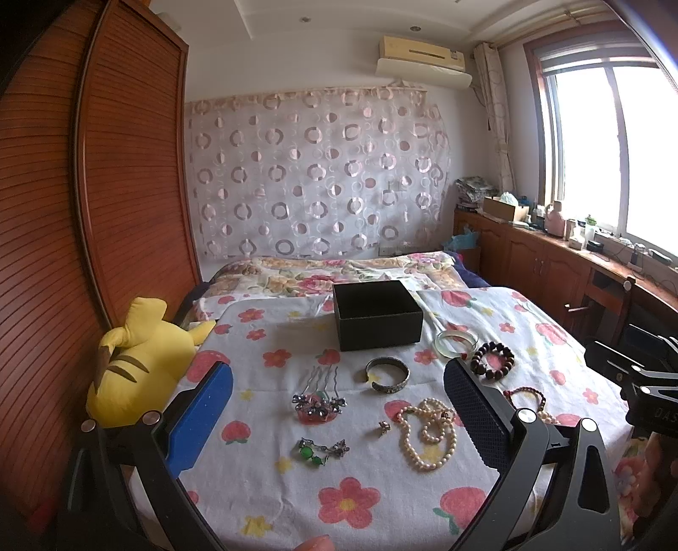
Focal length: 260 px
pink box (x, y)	can't see any pink box
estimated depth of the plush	46 cm
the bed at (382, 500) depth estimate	17 cm
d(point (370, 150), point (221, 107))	135 cm
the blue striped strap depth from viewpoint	not found
